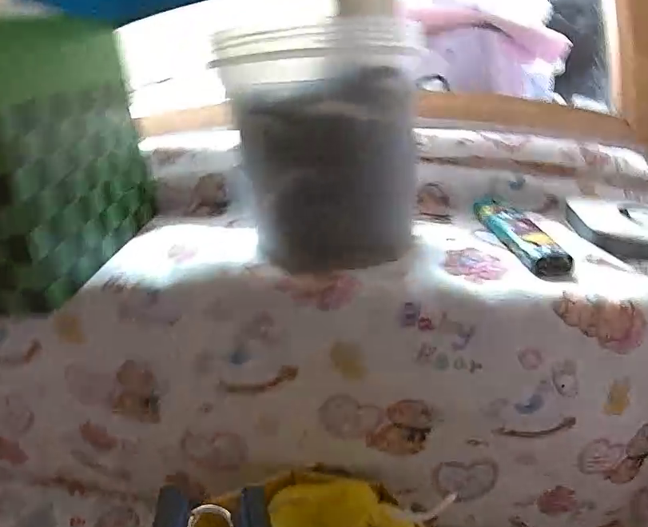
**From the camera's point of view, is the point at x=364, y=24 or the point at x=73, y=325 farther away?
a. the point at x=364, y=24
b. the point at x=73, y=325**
b. the point at x=73, y=325

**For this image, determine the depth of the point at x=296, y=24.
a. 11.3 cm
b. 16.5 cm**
b. 16.5 cm

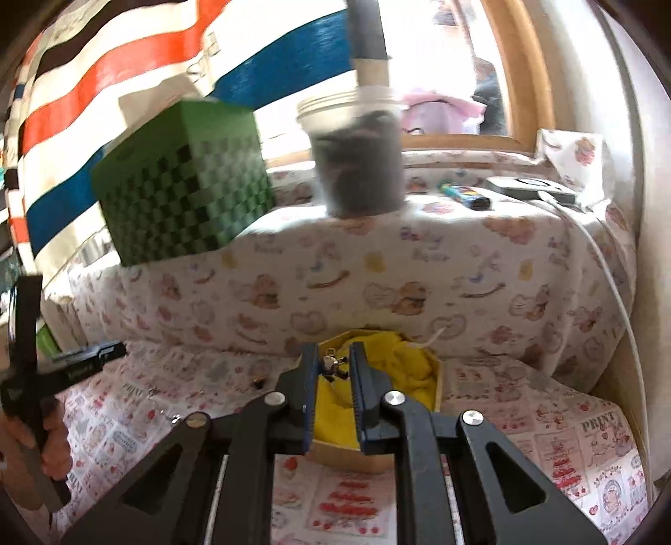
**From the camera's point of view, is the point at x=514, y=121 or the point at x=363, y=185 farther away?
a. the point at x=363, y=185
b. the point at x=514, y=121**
b. the point at x=514, y=121

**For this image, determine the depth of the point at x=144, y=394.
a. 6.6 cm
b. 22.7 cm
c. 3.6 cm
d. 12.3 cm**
b. 22.7 cm

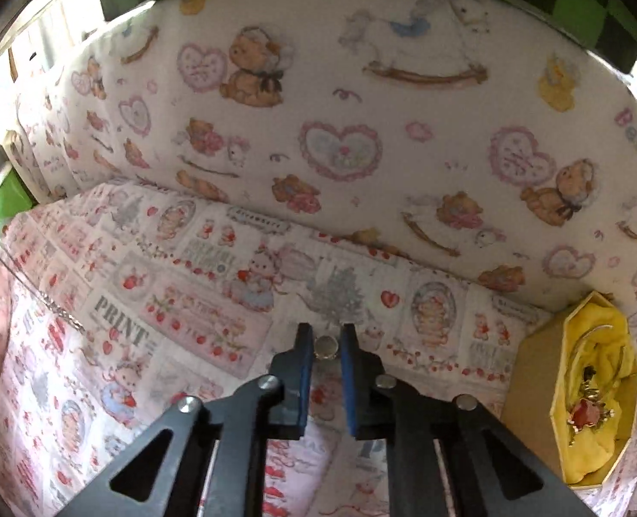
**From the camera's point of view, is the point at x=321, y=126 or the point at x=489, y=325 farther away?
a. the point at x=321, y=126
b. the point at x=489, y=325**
b. the point at x=489, y=325

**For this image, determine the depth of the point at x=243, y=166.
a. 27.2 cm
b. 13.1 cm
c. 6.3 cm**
b. 13.1 cm

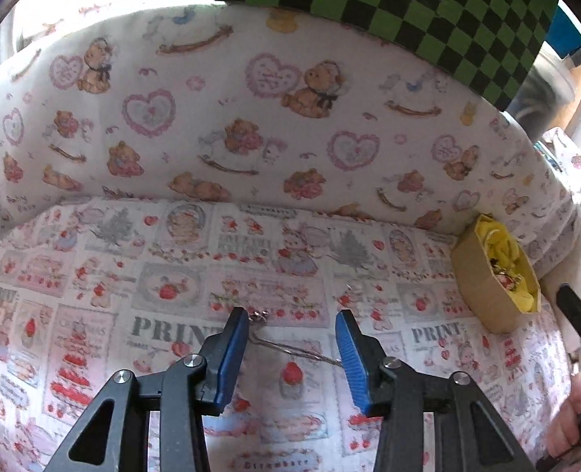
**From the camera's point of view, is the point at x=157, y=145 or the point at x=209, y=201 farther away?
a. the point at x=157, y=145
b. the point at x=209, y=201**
b. the point at x=209, y=201

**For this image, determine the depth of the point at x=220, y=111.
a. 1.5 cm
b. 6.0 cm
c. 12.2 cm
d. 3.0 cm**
c. 12.2 cm

